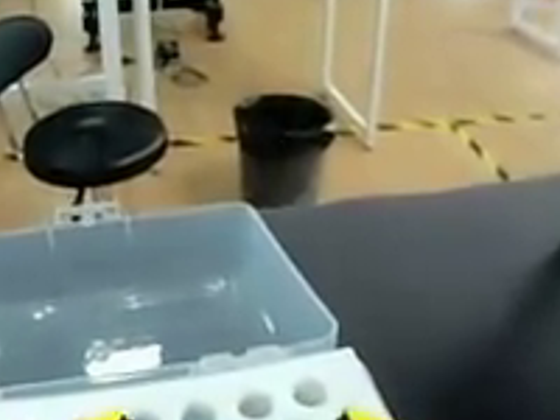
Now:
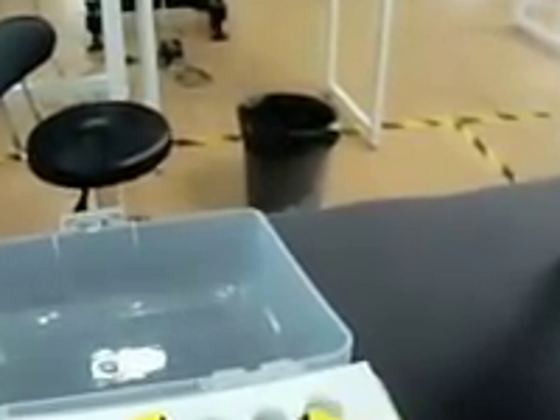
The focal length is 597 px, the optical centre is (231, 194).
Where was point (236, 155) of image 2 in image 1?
[232, 155]
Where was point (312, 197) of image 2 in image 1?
[306, 196]
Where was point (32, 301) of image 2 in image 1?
[27, 293]
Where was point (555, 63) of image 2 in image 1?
[551, 64]
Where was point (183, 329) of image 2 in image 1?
[175, 320]
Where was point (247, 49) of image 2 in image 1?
[244, 50]
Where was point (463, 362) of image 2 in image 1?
[451, 355]
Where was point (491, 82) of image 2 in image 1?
[487, 84]
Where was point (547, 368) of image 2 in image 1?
[535, 361]
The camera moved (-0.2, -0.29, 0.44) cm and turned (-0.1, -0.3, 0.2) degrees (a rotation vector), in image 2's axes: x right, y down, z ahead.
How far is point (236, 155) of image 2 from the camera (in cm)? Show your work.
Same point in image 1: (232, 155)
Lens distortion: small
Without the rotation = (232, 155) rotated by (0.1, 0.3, -0.2) degrees = (235, 154)
Disparity in x = 235 − 236 = -1 px, too small to triangulate
Depth ≈ 191.7 cm
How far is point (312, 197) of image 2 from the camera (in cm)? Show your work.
Same point in image 1: (306, 196)
Lens distortion: small
Without the rotation = (306, 196) rotated by (0.1, 0.3, -0.2) degrees = (309, 195)
Disparity in x = 309 − 312 = -3 px, too small to triangulate
Depth ≈ 159.8 cm
